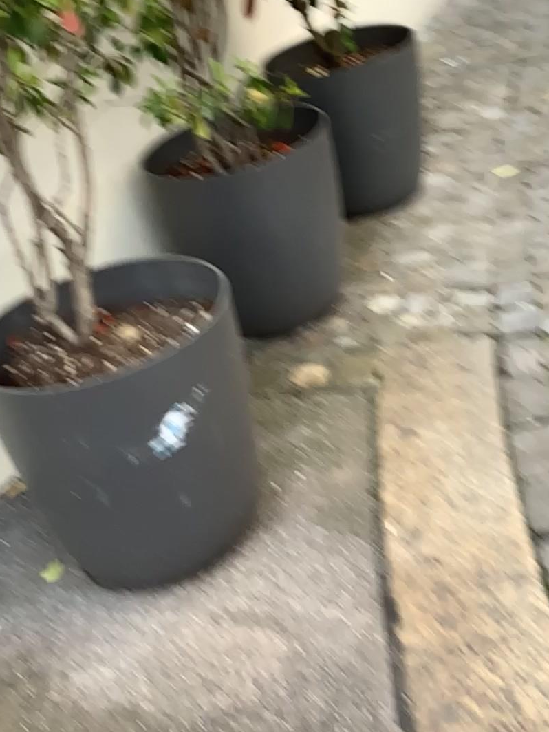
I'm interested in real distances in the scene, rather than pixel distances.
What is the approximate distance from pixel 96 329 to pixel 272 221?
0.80 m

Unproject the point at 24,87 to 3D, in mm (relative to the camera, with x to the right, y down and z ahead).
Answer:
(-478, -533, 2101)

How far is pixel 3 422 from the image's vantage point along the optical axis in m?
2.10

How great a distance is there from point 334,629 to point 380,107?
1994mm

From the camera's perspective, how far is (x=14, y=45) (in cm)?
211

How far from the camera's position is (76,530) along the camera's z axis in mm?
2224

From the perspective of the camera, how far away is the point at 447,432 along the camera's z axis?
2550mm

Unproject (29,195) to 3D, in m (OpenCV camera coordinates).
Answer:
(-0.49, -0.34, 2.23)

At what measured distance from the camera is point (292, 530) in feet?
7.79

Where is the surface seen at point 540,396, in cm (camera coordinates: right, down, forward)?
(63, 7, 259)

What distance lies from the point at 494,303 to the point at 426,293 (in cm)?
22

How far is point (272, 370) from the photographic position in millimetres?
2935

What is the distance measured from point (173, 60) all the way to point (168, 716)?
1.52 m

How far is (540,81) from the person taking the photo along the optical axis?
15.1 feet

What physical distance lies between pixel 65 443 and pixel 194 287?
0.47m

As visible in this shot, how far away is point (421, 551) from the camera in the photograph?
2217mm

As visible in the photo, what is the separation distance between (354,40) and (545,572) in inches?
79.8

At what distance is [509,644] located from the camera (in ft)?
6.40
